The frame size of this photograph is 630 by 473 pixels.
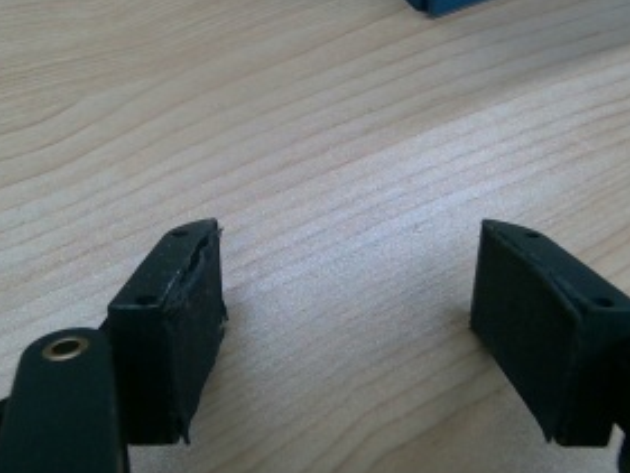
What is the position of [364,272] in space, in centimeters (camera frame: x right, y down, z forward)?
(1.1, 0.8, 11.4)

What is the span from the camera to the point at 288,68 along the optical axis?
0.147 meters

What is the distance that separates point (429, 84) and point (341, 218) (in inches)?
2.14

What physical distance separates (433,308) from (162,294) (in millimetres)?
64

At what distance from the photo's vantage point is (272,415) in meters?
0.098

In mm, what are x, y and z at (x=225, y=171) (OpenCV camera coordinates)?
(-24, -17, 128)

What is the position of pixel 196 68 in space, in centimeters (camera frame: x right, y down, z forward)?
(-3.6, -5.2, 14.7)

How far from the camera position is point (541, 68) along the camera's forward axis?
0.487ft

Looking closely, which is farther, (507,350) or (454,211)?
(454,211)

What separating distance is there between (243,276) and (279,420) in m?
0.033

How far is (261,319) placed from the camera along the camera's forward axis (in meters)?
0.108

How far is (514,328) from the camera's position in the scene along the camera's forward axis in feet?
0.260

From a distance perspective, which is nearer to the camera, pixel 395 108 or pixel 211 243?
pixel 211 243

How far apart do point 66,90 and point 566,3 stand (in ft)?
0.540

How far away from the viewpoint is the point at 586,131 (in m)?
0.136

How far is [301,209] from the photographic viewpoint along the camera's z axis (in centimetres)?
12.2

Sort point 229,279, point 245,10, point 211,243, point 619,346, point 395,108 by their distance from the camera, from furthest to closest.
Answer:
point 245,10, point 395,108, point 229,279, point 211,243, point 619,346

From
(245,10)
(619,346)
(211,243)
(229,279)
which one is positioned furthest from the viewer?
(245,10)

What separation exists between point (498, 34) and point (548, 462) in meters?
0.125

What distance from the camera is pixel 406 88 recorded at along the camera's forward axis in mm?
144

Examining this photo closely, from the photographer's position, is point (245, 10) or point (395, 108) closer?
point (395, 108)

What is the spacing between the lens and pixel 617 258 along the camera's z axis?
0.117 meters

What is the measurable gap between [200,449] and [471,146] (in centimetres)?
10.0
